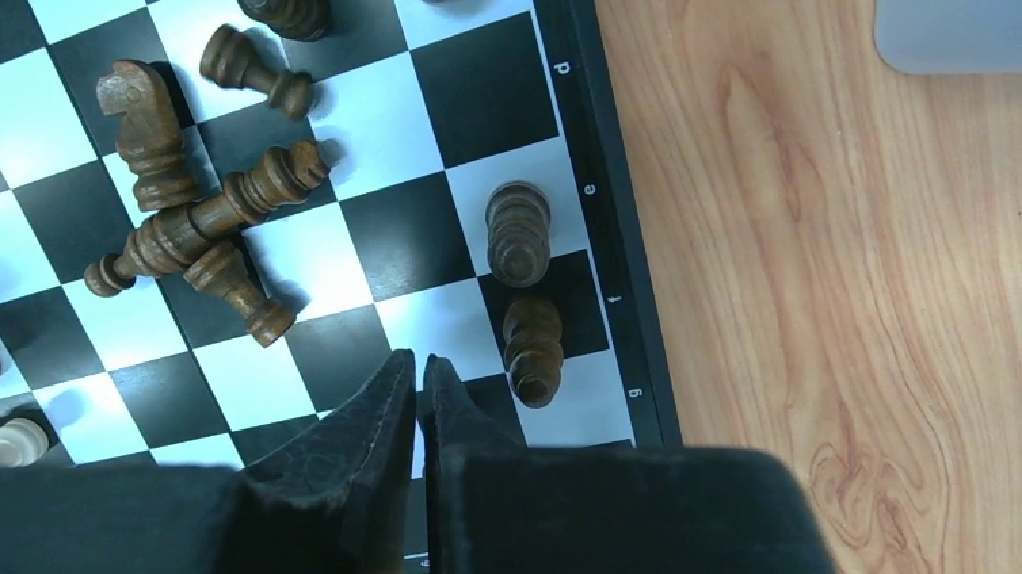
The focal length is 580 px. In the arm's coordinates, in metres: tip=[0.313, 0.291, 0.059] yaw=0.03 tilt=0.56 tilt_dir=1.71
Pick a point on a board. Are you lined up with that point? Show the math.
Board: at (465, 107)
Where the gripper would land: (428, 326)
Gap right in the image ≈ 0.011 m
Gap up in the image ≈ 0.063 m
Image right, in the arm's axes = (cos(yaw), sin(yaw)) = (cos(0.03), sin(0.03)) = (1.000, 0.030)
Image up, in the arm's axes = (-sin(yaw), cos(yaw)) = (-0.030, 1.000)
Move = gap right · image right + gap up · image up = 0.011 · (1.000, 0.030) + 0.063 · (-0.030, 1.000) = (0.009, 0.063) m
Target = tip + move = (0.313, 0.291) + (0.009, 0.063) = (0.322, 0.354) m
Distance to move = √(0.009² + 0.063²) = 0.064 m
Lined up (within 0.02 m)? 0.064 ≥ 0.02, so no
